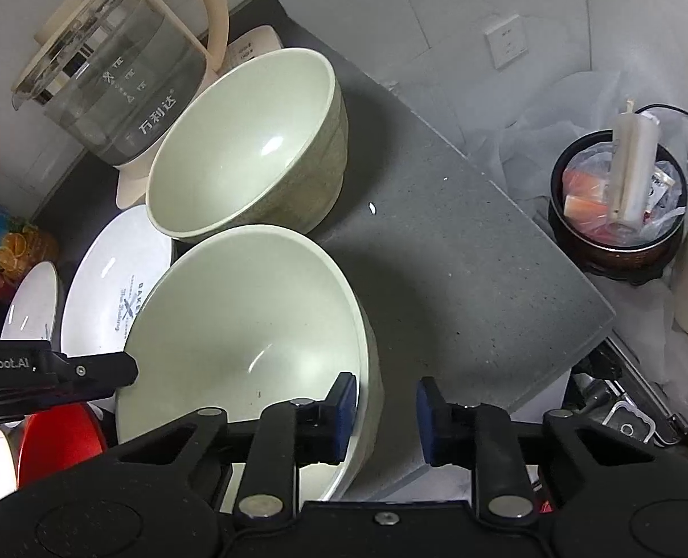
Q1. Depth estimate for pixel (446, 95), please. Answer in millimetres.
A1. 705 millimetres

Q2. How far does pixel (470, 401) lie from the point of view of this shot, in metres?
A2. 0.201 metres

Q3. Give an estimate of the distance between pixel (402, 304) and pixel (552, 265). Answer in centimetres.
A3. 8.8 centimetres

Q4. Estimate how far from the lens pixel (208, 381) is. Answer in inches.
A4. 8.4 inches

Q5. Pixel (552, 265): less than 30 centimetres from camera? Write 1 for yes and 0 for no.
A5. 1

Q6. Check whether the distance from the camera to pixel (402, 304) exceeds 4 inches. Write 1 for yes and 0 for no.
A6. 1

